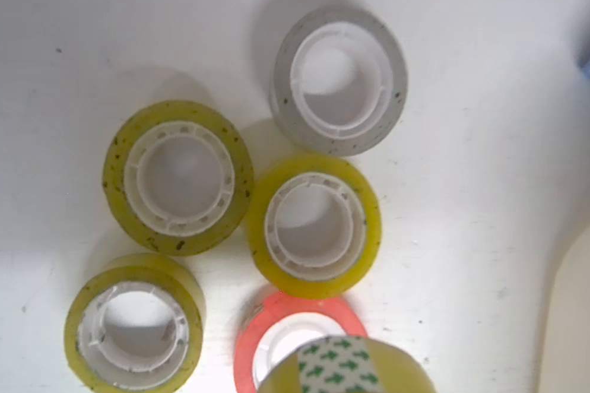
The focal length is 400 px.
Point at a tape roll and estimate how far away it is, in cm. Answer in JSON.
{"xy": [178, 164], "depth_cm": 14.7}
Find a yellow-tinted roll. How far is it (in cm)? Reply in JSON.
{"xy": [313, 272], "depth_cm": 14.3}
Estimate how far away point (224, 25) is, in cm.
14.5
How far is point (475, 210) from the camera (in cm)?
16.4
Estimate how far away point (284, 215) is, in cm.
15.4
